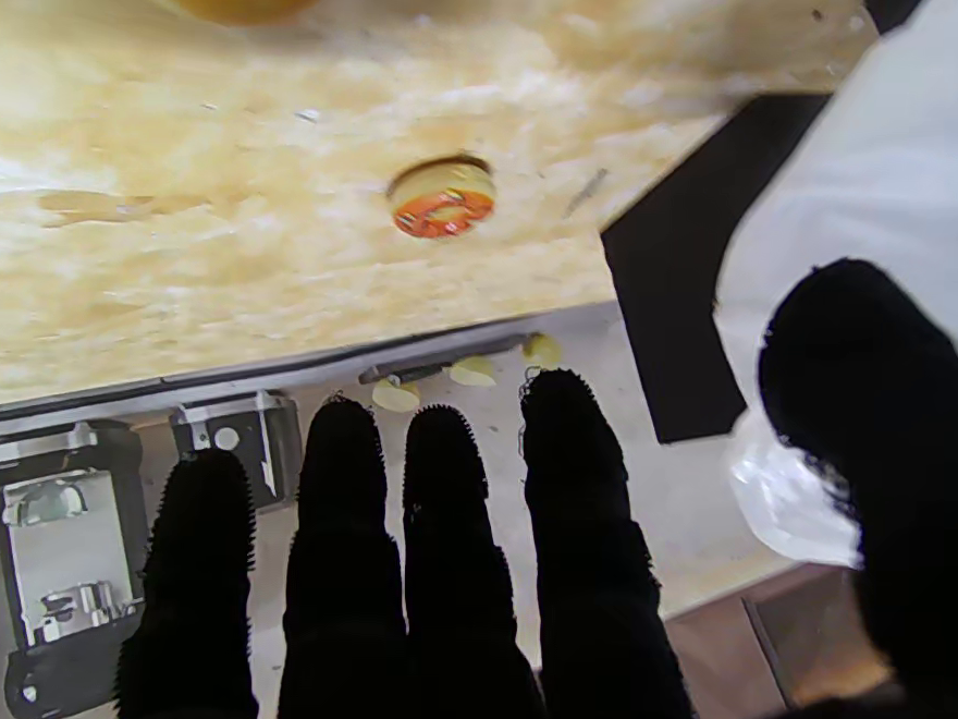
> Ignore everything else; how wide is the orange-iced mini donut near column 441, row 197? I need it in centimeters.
4.8 centimetres.
